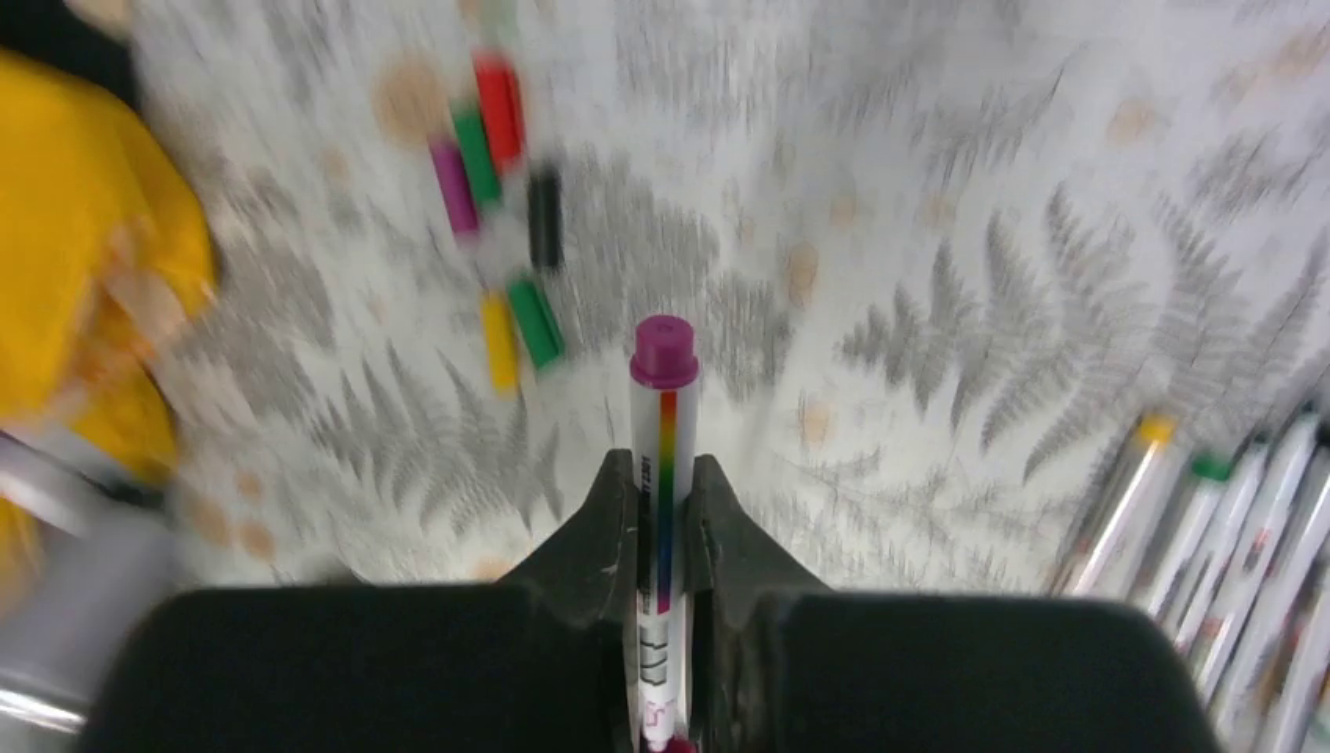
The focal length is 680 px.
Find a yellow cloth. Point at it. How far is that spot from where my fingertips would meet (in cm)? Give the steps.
Where the fingertips would meet: pixel (667, 468), depth ≈ 14.9 cm
Yellow cloth: pixel (109, 281), depth ≈ 32.4 cm
Forward = object depth - fingertip depth = 32.4 - 14.9 = 17.5 cm
Right of the fingertips ≈ -27.1 cm
Down from the fingertips ≈ -6.8 cm
Distance = sqrt(forward^2 + right^2 + down^2) = sqrt(17.5^2 + (-27.1)^2 + (-6.8)^2) = 33.0 cm
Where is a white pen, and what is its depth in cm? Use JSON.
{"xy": [1216, 639], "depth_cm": 23.6}
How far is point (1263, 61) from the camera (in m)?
0.190
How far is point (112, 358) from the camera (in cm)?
34.9
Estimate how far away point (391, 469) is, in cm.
35.3
